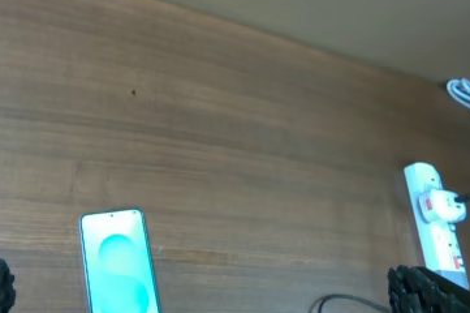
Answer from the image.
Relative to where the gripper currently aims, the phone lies 8 cm left and 27 cm down.
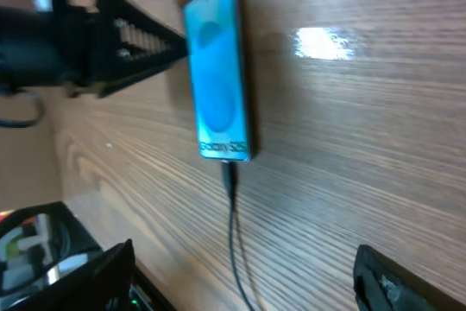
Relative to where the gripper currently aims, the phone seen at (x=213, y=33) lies 3 cm left and 7 cm up.
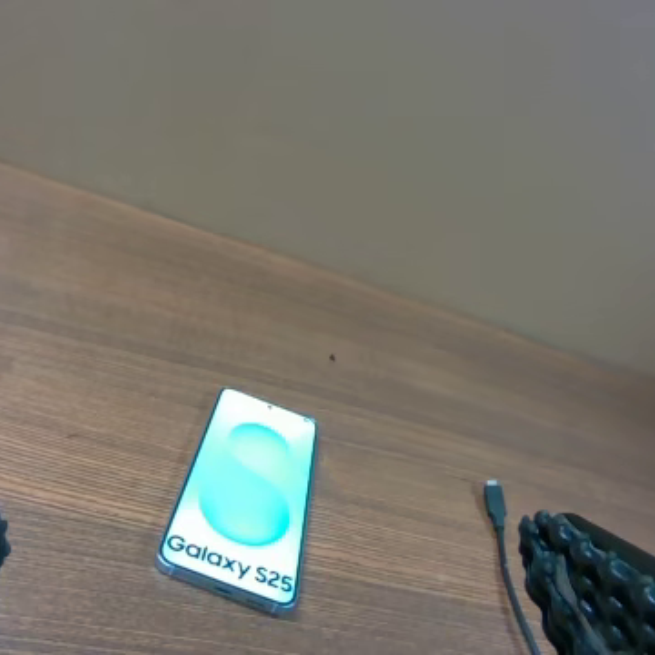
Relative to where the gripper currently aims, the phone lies 2 cm left and 15 cm down.
